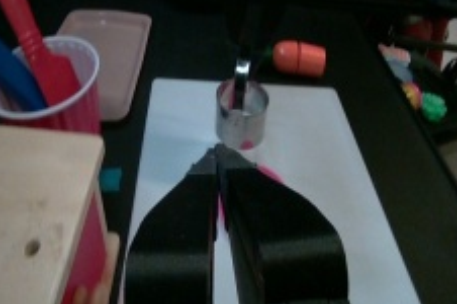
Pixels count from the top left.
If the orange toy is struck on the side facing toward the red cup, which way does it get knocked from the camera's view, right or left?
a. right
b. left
a
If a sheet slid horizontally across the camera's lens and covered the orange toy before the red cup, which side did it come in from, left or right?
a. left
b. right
b
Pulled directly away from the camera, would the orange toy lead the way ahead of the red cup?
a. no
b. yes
b
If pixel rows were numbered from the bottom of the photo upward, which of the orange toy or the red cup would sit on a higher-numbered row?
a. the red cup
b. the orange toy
b
